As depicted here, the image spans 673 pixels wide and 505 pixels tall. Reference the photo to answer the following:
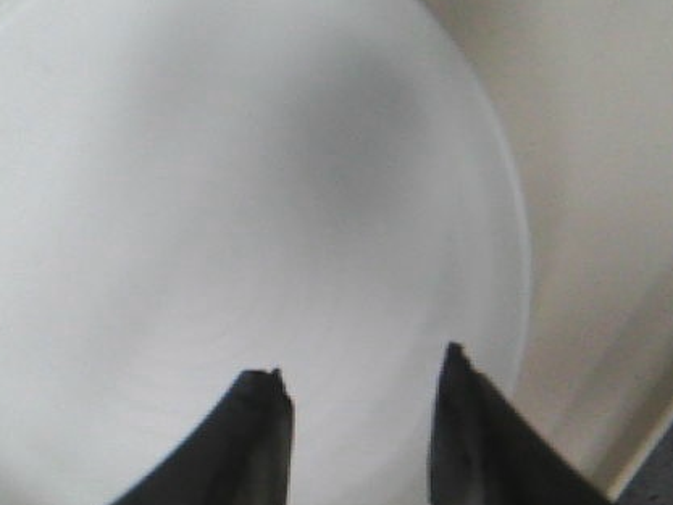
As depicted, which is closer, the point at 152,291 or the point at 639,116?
the point at 639,116

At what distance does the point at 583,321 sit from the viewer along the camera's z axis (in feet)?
0.644

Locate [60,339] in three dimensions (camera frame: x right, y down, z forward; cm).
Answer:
(-7.6, 2.4, 22.3)

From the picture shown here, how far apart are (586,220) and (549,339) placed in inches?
1.23

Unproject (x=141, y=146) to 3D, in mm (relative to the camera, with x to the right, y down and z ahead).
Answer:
(-52, -28, 214)

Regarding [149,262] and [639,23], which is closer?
[639,23]

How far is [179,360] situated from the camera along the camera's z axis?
216 millimetres

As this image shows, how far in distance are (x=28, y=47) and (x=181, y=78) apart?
1.70 inches

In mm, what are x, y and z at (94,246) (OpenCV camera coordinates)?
(-66, -2, 219)

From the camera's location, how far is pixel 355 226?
0.203m

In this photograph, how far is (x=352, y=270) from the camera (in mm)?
204

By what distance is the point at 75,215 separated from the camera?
21.9cm

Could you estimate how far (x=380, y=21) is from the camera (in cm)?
18.9

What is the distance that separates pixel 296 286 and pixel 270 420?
0.102m

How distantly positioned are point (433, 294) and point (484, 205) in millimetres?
26

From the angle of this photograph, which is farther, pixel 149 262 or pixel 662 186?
pixel 149 262

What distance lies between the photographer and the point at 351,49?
0.642ft

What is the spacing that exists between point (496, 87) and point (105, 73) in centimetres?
10.3

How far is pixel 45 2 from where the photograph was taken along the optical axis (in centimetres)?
21.1

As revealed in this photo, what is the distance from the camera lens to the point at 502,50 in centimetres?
19.4

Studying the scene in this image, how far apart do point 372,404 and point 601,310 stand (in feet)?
0.205
